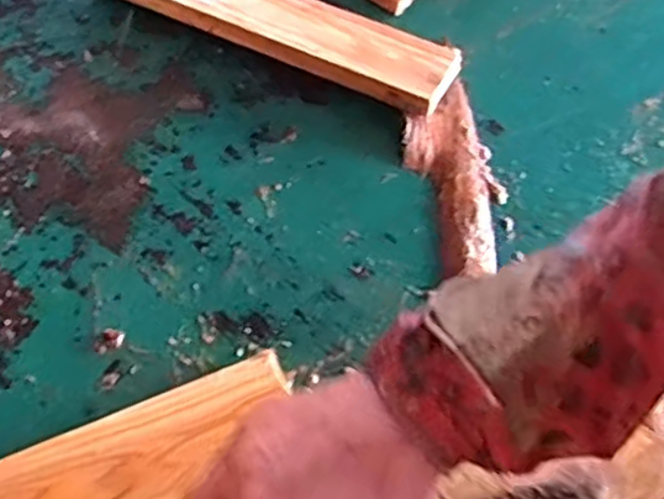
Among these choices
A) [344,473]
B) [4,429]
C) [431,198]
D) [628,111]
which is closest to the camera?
[344,473]

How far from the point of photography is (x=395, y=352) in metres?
0.37

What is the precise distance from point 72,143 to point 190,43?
146mm

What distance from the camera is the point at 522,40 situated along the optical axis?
72.2 cm

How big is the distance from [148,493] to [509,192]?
36.7 cm

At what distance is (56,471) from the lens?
46.4cm

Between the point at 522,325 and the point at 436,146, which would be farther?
the point at 436,146

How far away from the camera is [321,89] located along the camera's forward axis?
65.9cm

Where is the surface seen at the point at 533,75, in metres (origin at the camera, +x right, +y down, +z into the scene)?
(0.169, -0.152, 0.702)

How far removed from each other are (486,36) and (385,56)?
0.375 ft

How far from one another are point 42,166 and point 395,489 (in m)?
0.40

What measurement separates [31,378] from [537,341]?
34.1 centimetres

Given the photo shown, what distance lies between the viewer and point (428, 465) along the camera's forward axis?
0.34 meters

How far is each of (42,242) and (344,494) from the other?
336 millimetres

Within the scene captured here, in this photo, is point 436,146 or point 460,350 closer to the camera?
point 460,350

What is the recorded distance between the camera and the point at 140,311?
0.55 meters

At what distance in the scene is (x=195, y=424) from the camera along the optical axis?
0.49m

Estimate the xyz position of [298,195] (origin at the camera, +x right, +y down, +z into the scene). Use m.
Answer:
(-0.030, -0.043, 0.612)

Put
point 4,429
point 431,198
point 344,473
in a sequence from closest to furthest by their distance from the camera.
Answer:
point 344,473 < point 4,429 < point 431,198

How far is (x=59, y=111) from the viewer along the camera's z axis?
613mm

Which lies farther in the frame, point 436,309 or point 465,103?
point 465,103

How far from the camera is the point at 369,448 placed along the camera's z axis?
340mm

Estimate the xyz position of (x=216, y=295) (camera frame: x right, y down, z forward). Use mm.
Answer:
(-88, 34, 563)
